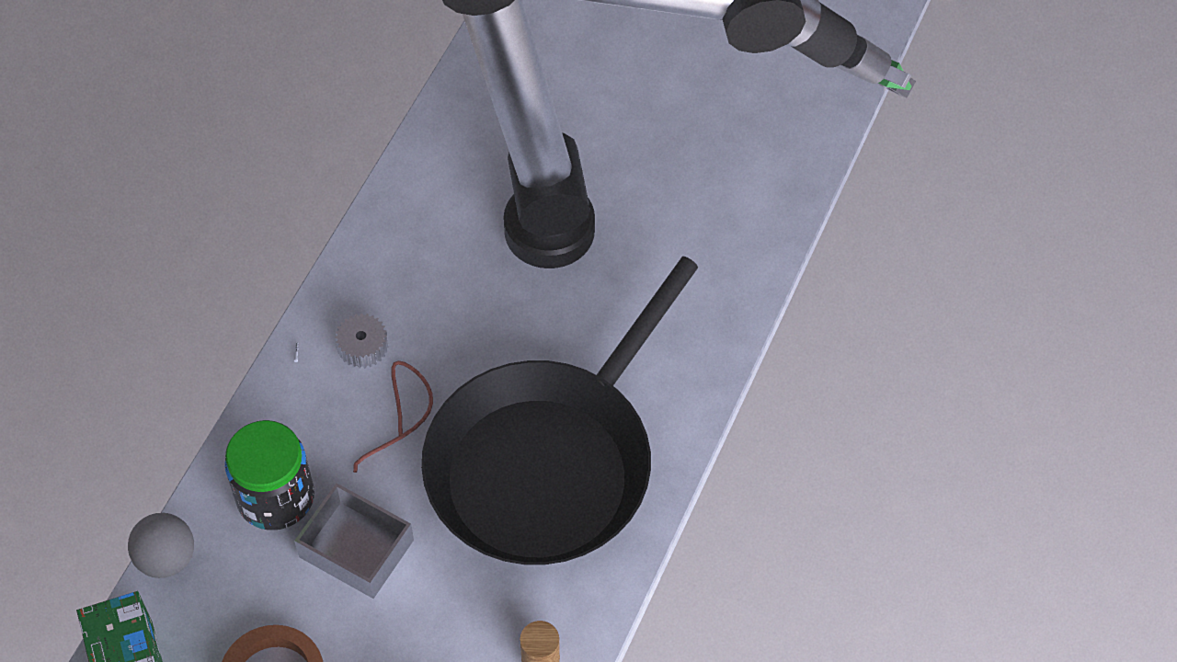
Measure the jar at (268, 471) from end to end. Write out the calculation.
Physical span ≈ 11.9 cm
Opposite edges: (252, 423), (287, 527)
Apparent span = √((287 − 252)² + (527 − 423)²) = 110 px
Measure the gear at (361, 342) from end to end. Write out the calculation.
Physical span ≈ 6.1 cm
Opposite edges: (357, 314), (366, 366)
Apparent span = √((366 − 357)² + (366 − 314)²) = 53 px
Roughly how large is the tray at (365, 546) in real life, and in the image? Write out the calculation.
Physical span ≈ 10.3 cm
Opposite edges: (312, 516), (396, 563)
Apparent span = √((396 − 312)² + (563 − 516)²) = 96 px
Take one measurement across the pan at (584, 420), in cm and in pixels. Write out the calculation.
Physical span ≈ 19.3 cm
Opposite edges: (550, 360), (636, 510)
Apparent span = √((636 − 550)² + (510 − 360)²) = 173 px
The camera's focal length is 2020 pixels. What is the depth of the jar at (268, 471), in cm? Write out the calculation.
Depth = focal length × physical span ÷ apparent span = 2020 × 11.9 ÷ 110 = 218.5 cm
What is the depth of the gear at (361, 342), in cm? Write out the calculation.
Depth = focal length × physical span ÷ apparent span = 2020 × 6.1 ÷ 53 = 232.5 cm
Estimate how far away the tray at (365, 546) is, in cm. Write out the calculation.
Depth = focal length × physical span ÷ apparent span = 2020 × 10.3 ÷ 96 = 216.7 cm
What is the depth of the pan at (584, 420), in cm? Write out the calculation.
Depth = focal length × physical span ÷ apparent span = 2020 × 19.3 ÷ 173 = 225.4 cm
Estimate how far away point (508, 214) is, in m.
2.28
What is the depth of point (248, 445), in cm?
205.0
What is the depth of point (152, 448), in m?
2.85
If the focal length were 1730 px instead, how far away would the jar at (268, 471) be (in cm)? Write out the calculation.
Depth = focal length × physical span ÷ apparent span = 1730 × 11.9 ÷ 110 = 187.2 cm
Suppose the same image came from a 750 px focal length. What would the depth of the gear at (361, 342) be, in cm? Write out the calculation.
Depth = focal length × physical span ÷ apparent span = 750 × 6.1 ÷ 53 = 86.3 cm
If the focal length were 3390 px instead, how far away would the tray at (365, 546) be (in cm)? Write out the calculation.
Depth = focal length × physical span ÷ apparent span = 3390 × 10.3 ÷ 96 = 363.7 cm
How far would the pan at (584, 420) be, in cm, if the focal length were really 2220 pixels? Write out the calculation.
Depth = focal length × physical span ÷ apparent span = 2220 × 19.3 ÷ 173 = 247.7 cm
